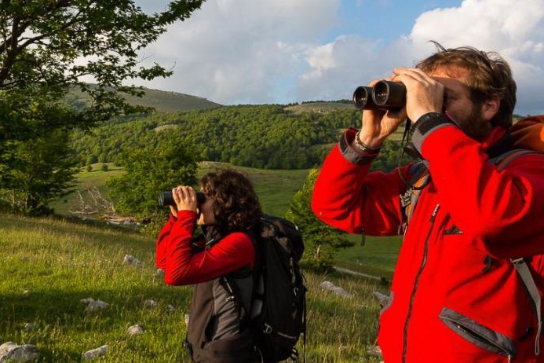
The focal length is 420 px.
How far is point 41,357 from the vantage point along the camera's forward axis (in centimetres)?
532

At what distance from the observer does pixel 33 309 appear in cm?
713

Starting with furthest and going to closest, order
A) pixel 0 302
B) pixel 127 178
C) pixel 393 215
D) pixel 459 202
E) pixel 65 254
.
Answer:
1. pixel 127 178
2. pixel 65 254
3. pixel 0 302
4. pixel 393 215
5. pixel 459 202

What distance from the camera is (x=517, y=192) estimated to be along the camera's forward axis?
1.76 meters

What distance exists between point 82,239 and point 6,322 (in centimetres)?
1025

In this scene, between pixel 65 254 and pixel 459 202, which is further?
pixel 65 254

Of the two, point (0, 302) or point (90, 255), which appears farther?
point (90, 255)

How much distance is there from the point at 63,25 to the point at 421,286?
21.9 ft

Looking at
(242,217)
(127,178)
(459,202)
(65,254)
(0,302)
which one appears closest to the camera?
(459,202)

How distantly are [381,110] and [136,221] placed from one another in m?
42.1

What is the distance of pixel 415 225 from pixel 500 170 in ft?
1.89

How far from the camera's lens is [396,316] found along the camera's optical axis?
230 cm

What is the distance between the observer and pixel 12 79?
7000 mm

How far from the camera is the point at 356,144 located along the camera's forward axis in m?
2.43

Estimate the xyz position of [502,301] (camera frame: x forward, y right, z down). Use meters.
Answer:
(1.93, 0.91, 0.48)

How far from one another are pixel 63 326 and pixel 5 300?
208 cm

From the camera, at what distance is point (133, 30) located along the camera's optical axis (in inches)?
301

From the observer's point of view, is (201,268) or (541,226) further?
(201,268)

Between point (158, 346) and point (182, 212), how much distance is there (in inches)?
135

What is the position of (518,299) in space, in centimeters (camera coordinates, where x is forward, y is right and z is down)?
(193, 97, 47)

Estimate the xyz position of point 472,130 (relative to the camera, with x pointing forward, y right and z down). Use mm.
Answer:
(2150, 908, -246)

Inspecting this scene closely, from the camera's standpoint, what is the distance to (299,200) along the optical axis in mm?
36686

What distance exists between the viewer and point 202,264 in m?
2.97
